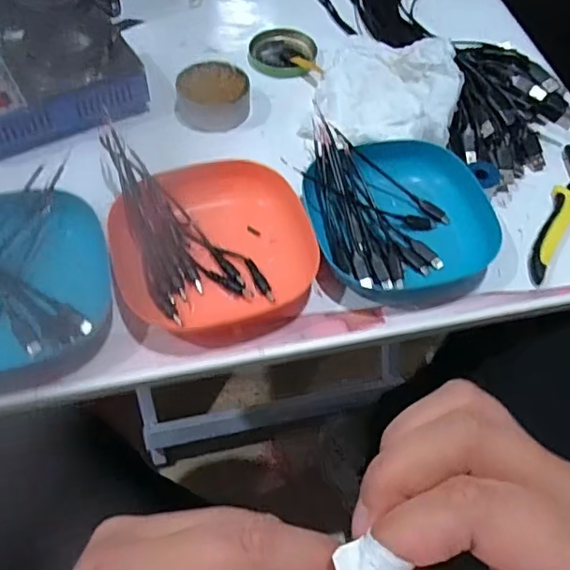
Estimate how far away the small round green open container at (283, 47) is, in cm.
55.0
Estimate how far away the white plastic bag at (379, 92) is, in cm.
50.7
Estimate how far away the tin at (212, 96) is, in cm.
49.6
